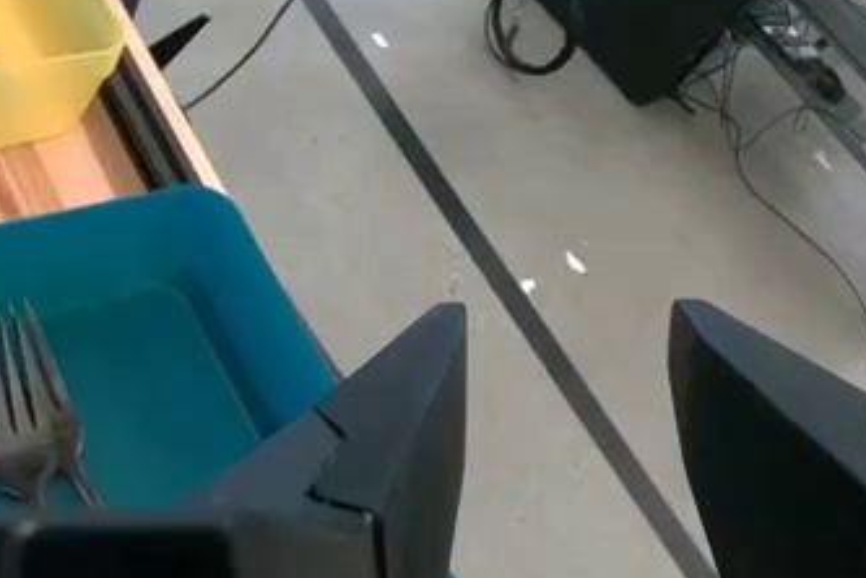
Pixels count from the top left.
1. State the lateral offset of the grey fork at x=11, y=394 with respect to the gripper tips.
8.2 inches left
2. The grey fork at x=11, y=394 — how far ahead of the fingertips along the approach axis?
around 7.4 inches
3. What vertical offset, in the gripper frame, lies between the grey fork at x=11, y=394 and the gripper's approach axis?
5.5 inches down
